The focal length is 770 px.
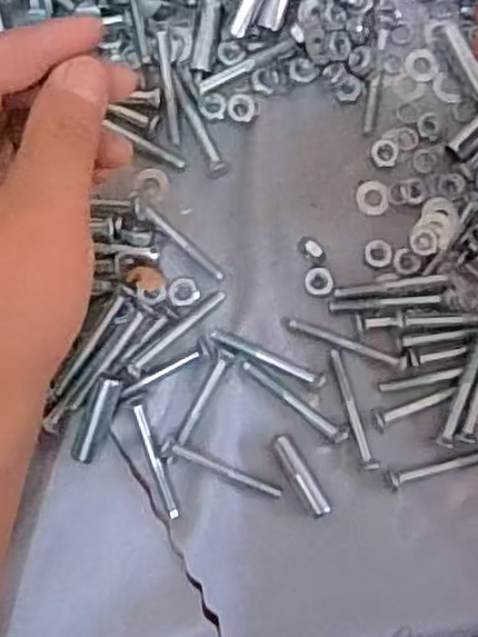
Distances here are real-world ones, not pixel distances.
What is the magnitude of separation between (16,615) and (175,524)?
0.076 meters

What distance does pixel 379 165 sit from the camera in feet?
1.190

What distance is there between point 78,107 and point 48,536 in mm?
185

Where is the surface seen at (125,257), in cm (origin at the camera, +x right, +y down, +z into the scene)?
(-5.0, -2.7, 34.8)

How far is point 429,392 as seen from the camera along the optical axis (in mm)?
347

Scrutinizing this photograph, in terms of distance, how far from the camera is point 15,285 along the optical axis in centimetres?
25.1

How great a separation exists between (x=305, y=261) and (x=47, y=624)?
0.193 m

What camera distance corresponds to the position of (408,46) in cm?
37.1

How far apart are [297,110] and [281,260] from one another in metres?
0.073

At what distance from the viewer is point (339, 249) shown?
358mm

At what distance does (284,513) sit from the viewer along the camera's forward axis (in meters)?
0.342

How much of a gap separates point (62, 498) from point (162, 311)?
3.61 inches

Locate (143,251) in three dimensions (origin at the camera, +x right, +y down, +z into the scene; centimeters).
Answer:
(-4.2, -3.0, 34.9)

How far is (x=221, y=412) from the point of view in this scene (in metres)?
0.348

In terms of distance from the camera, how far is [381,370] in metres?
0.351

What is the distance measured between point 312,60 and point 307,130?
32mm

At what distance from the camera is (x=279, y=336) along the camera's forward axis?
351 mm

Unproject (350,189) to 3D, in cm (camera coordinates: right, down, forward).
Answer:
(5.3, -6.1, 36.4)
